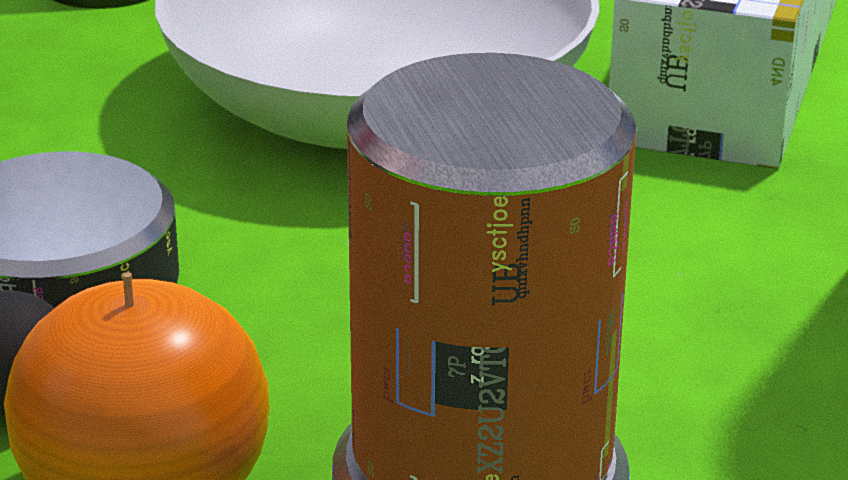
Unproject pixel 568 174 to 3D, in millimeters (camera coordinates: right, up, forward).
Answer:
(35, 16, 463)

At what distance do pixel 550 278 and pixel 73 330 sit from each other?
14.6cm

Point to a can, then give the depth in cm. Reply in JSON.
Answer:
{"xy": [487, 269], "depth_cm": 46.9}

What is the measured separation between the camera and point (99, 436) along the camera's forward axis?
52.4 centimetres

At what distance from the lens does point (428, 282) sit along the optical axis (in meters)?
0.47

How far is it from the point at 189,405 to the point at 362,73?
0.32 metres

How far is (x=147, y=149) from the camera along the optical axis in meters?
0.78

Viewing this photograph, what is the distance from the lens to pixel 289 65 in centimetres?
83.2

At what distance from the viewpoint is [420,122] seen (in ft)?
1.57

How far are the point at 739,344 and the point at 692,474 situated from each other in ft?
0.25

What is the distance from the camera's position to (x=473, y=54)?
51.5 centimetres

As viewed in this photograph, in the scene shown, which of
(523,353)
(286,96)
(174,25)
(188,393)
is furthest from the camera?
(174,25)

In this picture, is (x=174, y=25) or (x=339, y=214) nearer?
(x=339, y=214)

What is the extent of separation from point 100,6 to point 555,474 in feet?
1.52

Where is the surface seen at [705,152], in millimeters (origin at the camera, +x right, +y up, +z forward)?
(113, 35, 769)

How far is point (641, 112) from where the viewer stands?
76.9 cm

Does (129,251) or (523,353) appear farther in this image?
(129,251)

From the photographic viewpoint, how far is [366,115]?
48.3 cm
